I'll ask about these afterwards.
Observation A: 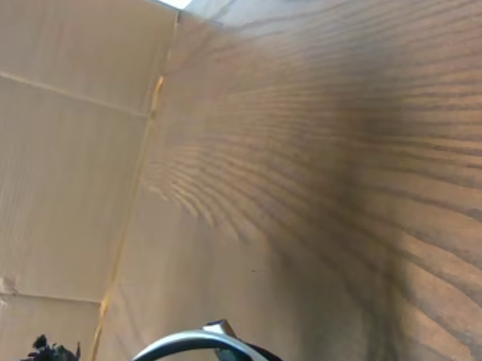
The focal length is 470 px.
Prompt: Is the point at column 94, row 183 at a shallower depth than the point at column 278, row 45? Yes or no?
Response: no

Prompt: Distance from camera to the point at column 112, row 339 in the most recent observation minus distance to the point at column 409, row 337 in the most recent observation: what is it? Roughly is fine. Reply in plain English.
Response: 64 cm more distance.

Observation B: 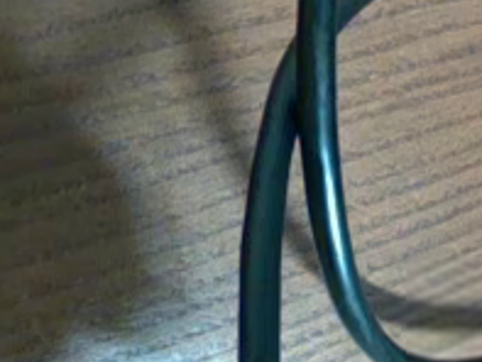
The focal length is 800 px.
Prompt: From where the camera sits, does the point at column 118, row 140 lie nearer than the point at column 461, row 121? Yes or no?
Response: yes

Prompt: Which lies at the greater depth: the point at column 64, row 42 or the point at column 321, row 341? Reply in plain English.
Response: The point at column 321, row 341 lies farther out.

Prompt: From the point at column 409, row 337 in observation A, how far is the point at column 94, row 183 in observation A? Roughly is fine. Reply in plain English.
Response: Looks like 82 cm.

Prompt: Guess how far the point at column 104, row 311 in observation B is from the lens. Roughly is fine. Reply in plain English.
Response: I'd say 12 cm.

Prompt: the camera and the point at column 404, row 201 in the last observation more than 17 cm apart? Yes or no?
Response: no

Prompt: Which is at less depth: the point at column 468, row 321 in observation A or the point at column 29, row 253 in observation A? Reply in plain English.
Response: the point at column 468, row 321 in observation A

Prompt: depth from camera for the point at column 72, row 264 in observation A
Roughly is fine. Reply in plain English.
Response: The point at column 72, row 264 in observation A sits about 94 cm away.

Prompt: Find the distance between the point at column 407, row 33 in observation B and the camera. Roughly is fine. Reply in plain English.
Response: The camera is 13 cm from the point at column 407, row 33 in observation B.

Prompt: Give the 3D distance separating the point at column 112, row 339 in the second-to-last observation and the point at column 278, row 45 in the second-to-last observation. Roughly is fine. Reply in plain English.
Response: About 62 cm, straight-line.

